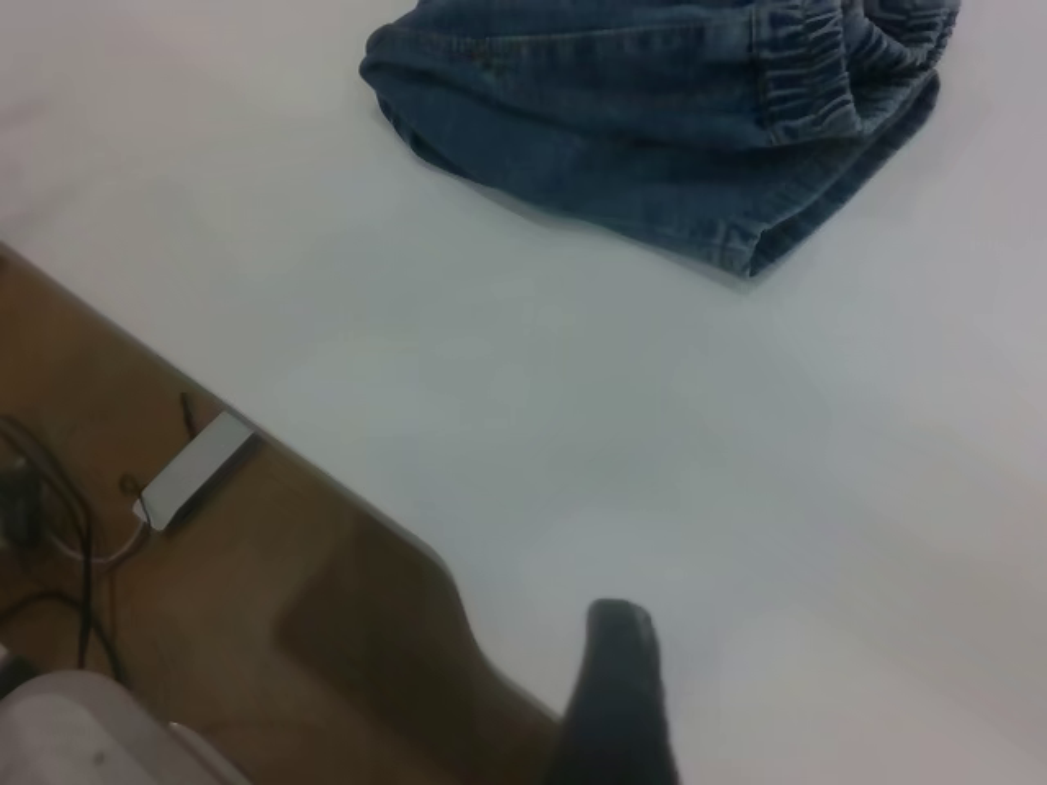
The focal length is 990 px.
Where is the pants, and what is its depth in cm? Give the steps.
Pixel: (655, 116)
Edges: (401, 139), (910, 139)
Span in the image = 910 − 401 = 509 px
True span ≈ 27.8 cm
Depth = focal length × true span / span in the image = 990 × 27.8 / 509 = 54.1 cm
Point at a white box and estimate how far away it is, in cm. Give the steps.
Pixel: (197, 471)
Edges: (177, 456), (211, 491)
Span in the image = √((211 − 177)² + (491 − 456)²) = 49 px
True span ≈ 7.0 cm
Depth = focal length × true span / span in the image = 990 × 7.0 / 49 = 141.4 cm
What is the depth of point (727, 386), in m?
0.47
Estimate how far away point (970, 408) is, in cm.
46.0
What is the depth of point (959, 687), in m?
0.40
